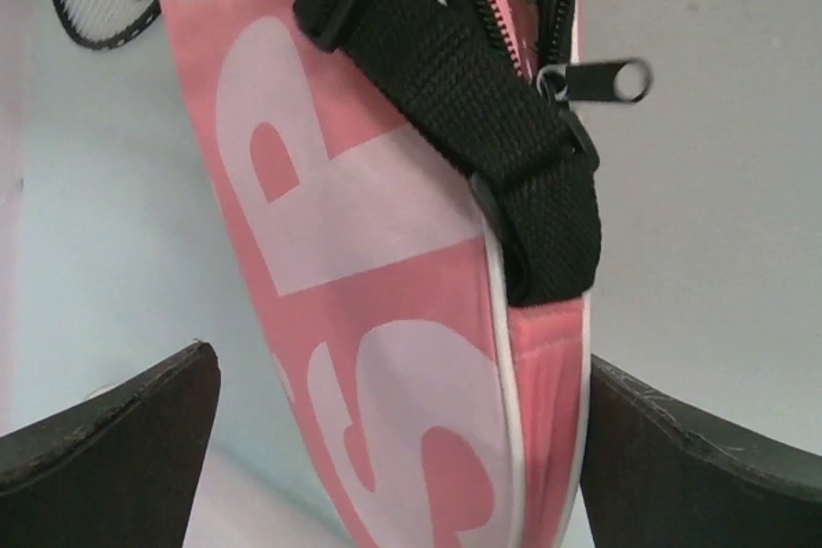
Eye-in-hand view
[request] The gripper tips — how far from the black strap at pixel (512,142)?
[reply] 0.07 meters
